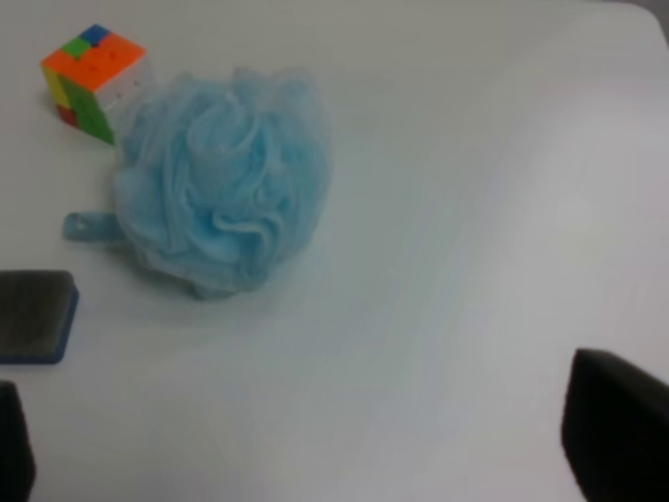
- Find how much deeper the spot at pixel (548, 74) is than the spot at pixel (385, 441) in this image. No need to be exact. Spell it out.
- Seventeen centimetres.
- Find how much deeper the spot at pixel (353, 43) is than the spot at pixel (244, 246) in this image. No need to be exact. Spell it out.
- Eighteen centimetres.
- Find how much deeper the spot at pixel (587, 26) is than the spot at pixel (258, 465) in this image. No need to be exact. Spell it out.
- Twenty-two centimetres.
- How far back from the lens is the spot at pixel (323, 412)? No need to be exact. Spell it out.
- Thirty-seven centimetres.
